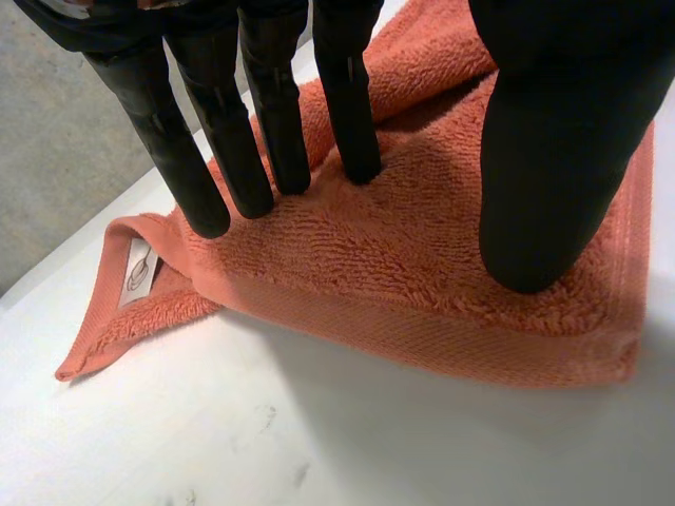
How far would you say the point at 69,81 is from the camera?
1.743ft

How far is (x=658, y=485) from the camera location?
0.225ft

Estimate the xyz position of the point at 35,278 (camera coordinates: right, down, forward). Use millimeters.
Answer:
(-377, 28, 510)

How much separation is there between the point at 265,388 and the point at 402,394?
0.168ft

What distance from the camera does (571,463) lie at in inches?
3.03

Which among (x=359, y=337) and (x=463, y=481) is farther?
(x=359, y=337)

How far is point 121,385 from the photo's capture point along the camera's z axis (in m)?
0.193

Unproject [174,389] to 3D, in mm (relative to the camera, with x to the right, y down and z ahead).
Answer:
(-66, 54, 166)

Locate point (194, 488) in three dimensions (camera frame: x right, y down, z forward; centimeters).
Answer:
(-4.3, 7.0, 12.4)

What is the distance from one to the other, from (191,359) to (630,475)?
0.502 ft

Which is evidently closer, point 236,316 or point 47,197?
point 236,316

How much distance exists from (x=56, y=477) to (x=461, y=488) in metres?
0.172

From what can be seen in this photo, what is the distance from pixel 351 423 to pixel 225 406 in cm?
5.4

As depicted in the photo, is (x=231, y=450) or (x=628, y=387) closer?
(x=628, y=387)

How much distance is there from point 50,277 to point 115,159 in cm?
20.5

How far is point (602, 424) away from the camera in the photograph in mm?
80

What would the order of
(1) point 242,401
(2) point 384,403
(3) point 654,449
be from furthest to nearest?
(1) point 242,401
(2) point 384,403
(3) point 654,449

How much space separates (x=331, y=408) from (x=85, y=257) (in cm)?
41.1

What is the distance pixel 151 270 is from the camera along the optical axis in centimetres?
26.1

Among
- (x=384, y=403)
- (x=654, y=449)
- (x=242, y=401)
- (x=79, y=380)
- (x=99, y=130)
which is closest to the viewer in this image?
(x=654, y=449)

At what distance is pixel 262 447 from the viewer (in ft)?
0.395

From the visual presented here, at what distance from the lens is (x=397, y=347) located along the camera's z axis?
4.52 inches

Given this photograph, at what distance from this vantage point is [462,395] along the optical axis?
0.323 ft
